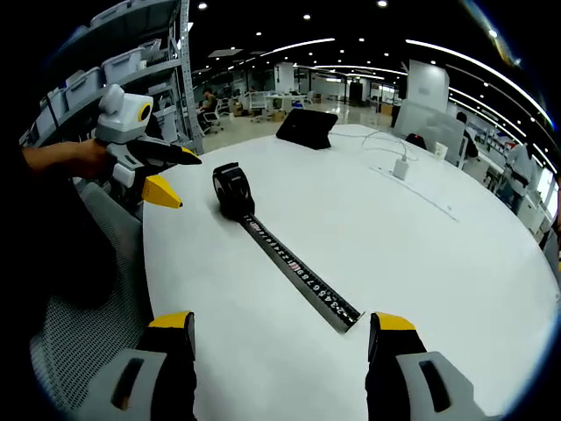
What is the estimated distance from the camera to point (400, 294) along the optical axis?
19.9 centimetres

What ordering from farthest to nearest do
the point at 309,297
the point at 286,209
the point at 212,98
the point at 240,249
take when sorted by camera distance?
1. the point at 212,98
2. the point at 286,209
3. the point at 240,249
4. the point at 309,297

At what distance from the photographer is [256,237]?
11.06 inches

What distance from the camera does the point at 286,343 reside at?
167 mm

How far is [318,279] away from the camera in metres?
0.22

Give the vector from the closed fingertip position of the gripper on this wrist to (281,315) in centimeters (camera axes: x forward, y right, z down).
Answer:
(6.7, -0.5, 4.2)

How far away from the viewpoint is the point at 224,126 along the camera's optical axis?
378.8 cm

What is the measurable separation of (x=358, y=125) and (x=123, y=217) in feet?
3.78

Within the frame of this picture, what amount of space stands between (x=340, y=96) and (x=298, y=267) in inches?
240.06

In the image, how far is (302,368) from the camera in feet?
0.48

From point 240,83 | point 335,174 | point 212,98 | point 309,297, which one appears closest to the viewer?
point 309,297

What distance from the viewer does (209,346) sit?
16.1 cm

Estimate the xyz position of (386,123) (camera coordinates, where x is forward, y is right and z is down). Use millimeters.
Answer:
(3739, 2675, -2582)

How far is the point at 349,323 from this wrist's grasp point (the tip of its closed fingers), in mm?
90

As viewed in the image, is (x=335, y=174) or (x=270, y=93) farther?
(x=270, y=93)

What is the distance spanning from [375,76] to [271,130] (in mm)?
3956

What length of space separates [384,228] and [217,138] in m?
3.57

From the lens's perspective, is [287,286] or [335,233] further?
[335,233]

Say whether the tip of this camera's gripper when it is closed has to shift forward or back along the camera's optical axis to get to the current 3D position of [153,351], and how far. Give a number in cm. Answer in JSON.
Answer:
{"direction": "back", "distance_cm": 6.7}

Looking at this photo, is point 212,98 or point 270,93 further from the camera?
point 270,93

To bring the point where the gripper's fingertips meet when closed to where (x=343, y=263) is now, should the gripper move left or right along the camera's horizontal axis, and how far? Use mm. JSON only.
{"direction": "right", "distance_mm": 80}

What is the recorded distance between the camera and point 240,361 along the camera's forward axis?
0.15 m

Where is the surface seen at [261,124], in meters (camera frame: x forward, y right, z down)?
(3.605, -0.448, -2.127)

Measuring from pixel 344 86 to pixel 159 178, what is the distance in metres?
6.28

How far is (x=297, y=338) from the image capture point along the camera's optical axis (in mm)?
171

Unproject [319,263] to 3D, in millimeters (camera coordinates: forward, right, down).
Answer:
(245, 50, 55)

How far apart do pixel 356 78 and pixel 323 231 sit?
21.062 ft
